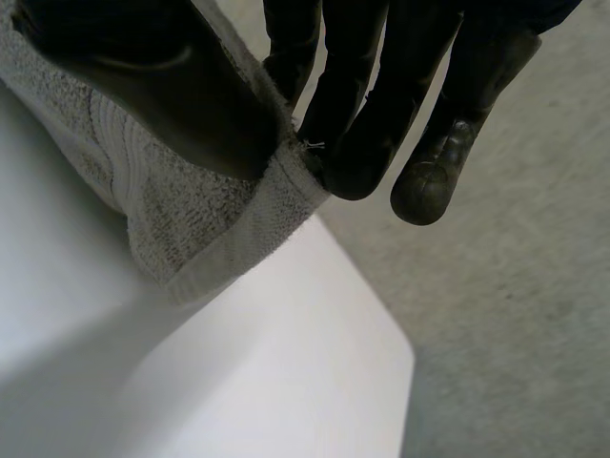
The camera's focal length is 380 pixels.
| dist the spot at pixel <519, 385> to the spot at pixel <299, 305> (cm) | 48.8 |
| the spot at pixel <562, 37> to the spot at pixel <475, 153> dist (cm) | 20.8 |
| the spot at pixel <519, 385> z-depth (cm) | 69.9 |
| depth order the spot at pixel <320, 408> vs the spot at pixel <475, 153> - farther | spot at pixel <475, 153> |
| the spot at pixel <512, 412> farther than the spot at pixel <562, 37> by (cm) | 13.8 |
